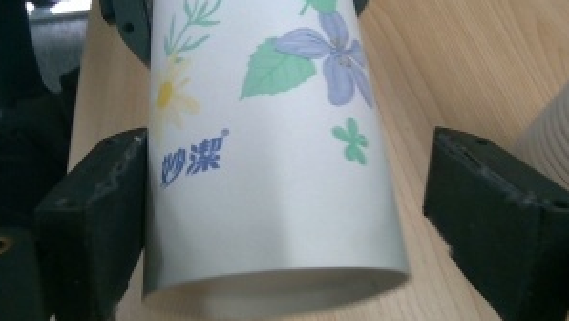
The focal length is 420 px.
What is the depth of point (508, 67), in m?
0.278
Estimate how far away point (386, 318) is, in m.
0.193
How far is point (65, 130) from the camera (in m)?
0.363
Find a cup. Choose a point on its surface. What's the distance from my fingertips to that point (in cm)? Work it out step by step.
Where the fingertips would meet: at (286, 153), depth ≈ 11.2 cm
Cup: at (270, 121), depth ≈ 7.7 cm
Ahead = object depth - fingertip depth = 7.7 - 11.2 = -3.5 cm
Right of the fingertips ≈ -0.6 cm
Down from the fingertips ≈ -0.8 cm
Distance = √(ahead² + right² + down²) = √((-3.5)² + (-0.6)² + (-0.8)²) = 3.6 cm
